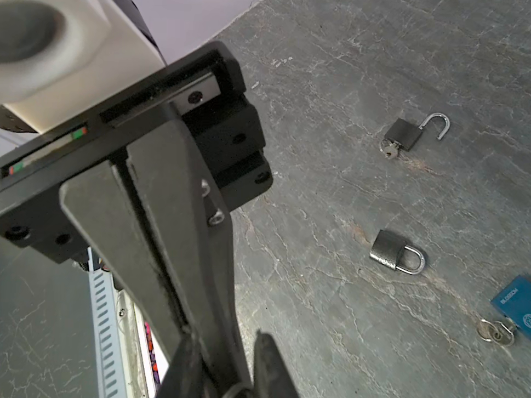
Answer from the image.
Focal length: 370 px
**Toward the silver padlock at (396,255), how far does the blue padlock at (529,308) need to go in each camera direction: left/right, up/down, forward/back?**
left 8.3 centimetres, up 2.4 centimetres and forward 6.8 centimetres

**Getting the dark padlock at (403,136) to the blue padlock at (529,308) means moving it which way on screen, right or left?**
right

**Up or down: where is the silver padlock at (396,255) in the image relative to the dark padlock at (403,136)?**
down

